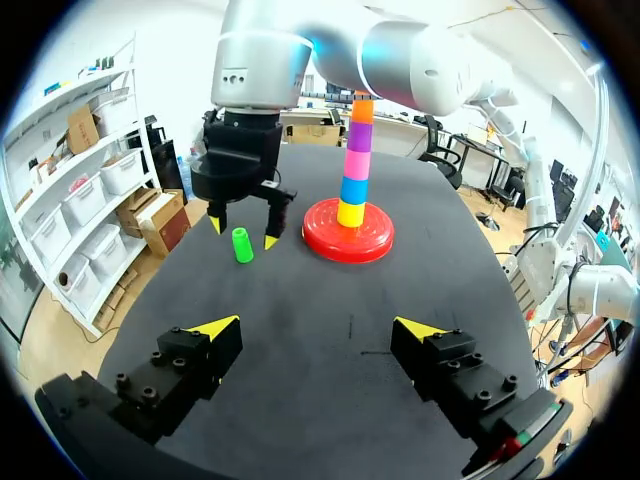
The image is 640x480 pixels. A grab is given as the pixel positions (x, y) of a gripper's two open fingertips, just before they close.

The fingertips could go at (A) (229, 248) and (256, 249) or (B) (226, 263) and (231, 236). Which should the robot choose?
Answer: A

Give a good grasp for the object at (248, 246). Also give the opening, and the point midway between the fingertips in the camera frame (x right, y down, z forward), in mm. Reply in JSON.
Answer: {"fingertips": [[229, 252], [256, 244]], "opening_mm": 48, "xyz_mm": [-134, 6, 320]}

